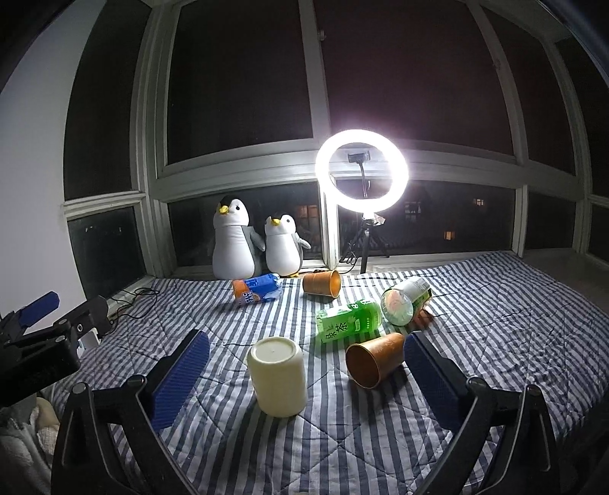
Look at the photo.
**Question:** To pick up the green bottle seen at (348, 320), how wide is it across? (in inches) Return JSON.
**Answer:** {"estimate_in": 2.5}

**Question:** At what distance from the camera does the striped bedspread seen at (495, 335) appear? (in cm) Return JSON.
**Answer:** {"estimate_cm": 35.4}

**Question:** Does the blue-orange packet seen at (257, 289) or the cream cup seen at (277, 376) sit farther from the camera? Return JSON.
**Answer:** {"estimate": "blue-orange packet"}

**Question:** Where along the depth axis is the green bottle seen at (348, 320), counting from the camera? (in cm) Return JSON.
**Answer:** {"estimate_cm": 42.8}

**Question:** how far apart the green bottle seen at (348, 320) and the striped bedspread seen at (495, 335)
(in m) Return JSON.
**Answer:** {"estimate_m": 0.323}

